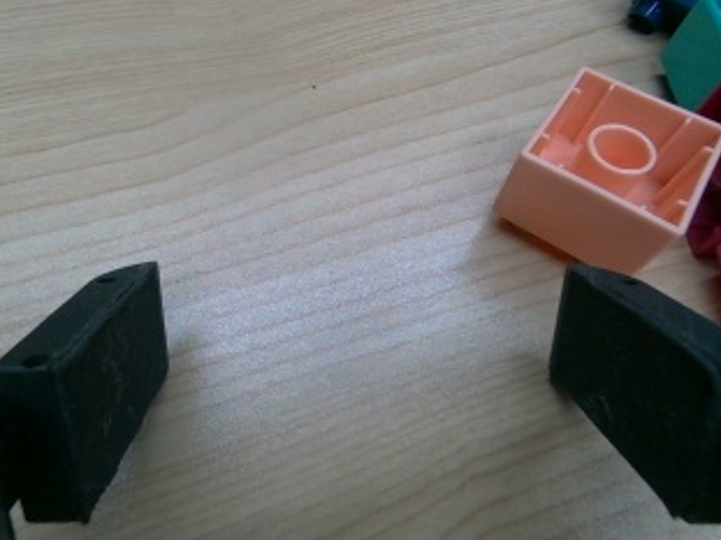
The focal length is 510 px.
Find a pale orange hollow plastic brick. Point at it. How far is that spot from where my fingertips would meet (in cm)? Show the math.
Where the fingertips would meet: at (354, 298), depth ≈ 11.4 cm
Pale orange hollow plastic brick: at (601, 188), depth ≈ 9.3 cm
Forward = object depth - fingertip depth = 9.3 - 11.4 = -2.1 cm
Right of the fingertips ≈ 4.4 cm
Down from the fingertips ≈ -2.2 cm
Straight-line distance = √(forward² + right² + down²) = √((-2.1)² + 4.4² + (-2.2)²) = 5.3 cm
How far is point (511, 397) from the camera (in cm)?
10.0
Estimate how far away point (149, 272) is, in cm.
8.4
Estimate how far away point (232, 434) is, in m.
0.096
